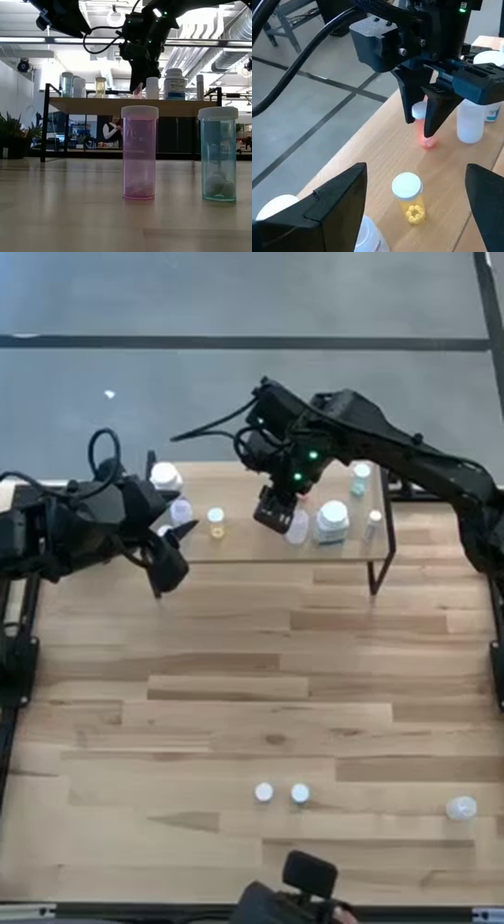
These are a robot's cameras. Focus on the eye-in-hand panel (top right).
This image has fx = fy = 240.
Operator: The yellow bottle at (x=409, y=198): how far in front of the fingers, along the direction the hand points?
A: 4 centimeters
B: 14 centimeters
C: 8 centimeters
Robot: C
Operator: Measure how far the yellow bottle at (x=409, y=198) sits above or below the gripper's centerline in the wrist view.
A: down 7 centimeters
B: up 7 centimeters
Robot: A
